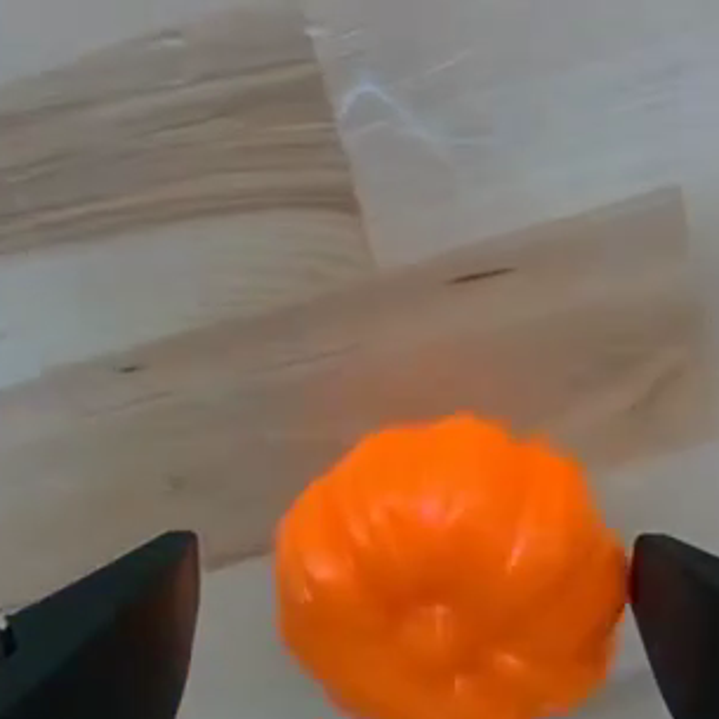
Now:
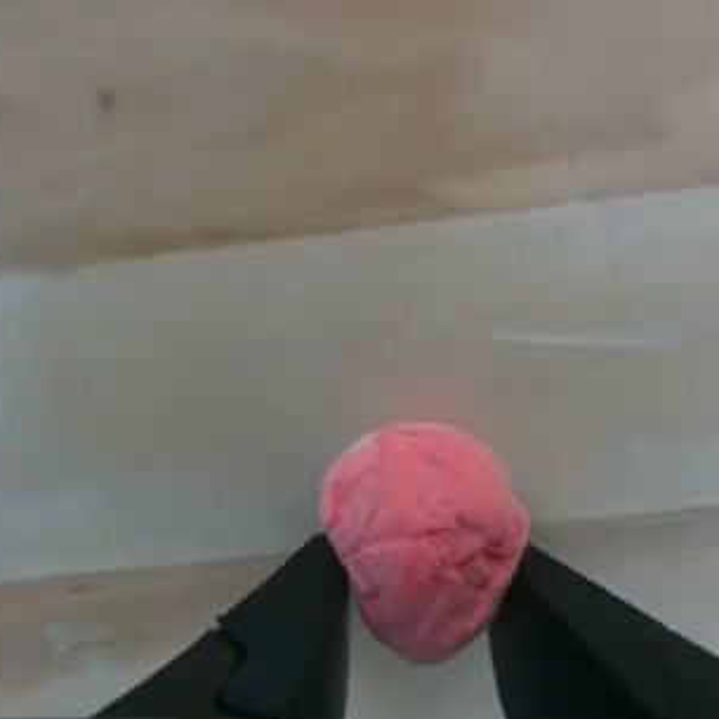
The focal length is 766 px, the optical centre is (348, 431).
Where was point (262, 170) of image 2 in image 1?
[284, 510]
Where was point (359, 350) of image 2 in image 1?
hidden
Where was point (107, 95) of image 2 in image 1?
[175, 480]
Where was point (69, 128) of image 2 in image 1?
[162, 503]
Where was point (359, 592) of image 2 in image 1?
moved
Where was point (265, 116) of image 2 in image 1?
[280, 480]
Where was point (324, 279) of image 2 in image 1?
hidden
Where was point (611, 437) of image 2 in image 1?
hidden
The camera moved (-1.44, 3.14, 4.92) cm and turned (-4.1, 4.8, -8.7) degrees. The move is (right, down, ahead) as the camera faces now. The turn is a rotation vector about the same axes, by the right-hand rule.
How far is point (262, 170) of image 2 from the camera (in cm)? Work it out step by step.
Same point in image 1: (284, 510)
Lens distortion: small
Corrected for the turn = (284, 510) rotated by (4.1, -4.8, 8.7) degrees = (212, 440)
Shift in y = 440 - 170 = 270 px
Pixels from centre = 440 - 431 = 9 px
Depth = (focal length * move down - pixels from centre * move ahead) / shift = (766 * 3.14 - 9 * 4.92) / 270 = (2405.24 - 44.28) / 270 = 2360.96 / 270 = 8.7 cm
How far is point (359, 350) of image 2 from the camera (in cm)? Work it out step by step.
Same point in image 1: hidden, so can't triangulate
Depth: about 9.6 cm
